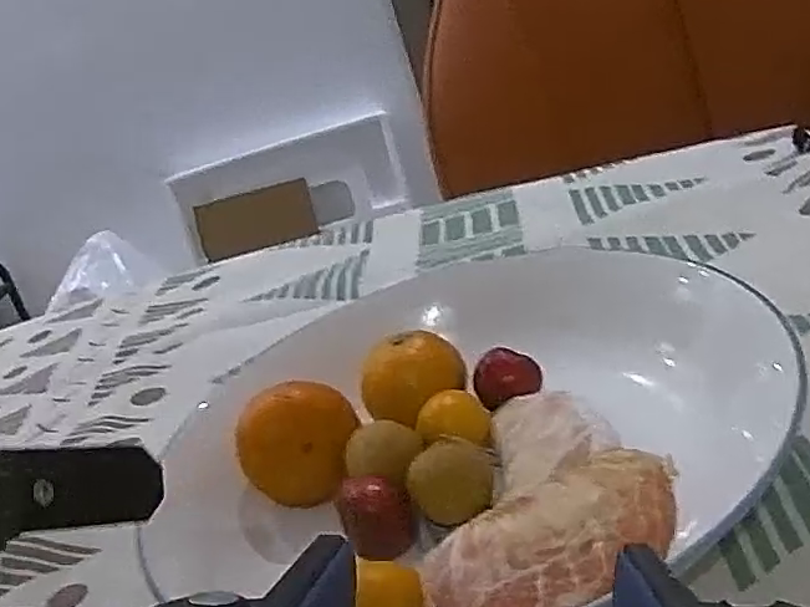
Which direction would be a mistaken instruction for sliding from the red fruit at (504, 376) over to the small orange fruit at (290, 438) in this image, right or left? -> Right.
If x-coordinates increased from the right edge toward the left edge, would the small orange fruit at (290, 438) have a higher x-coordinate than the red fruit at (504, 376)? -> Yes.
